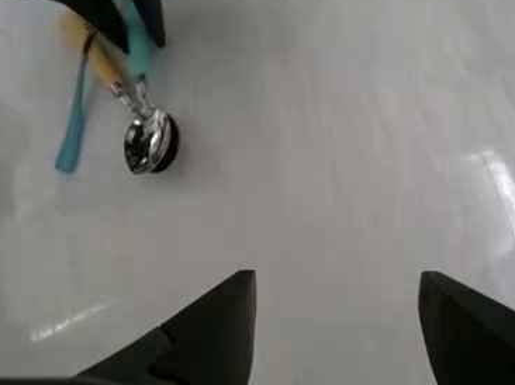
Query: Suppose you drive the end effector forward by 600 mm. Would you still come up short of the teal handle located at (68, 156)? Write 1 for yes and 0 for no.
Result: 0
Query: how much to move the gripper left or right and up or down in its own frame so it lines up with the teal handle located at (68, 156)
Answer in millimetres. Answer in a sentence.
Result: The gripper should go 192 mm to the left and 28 mm down.
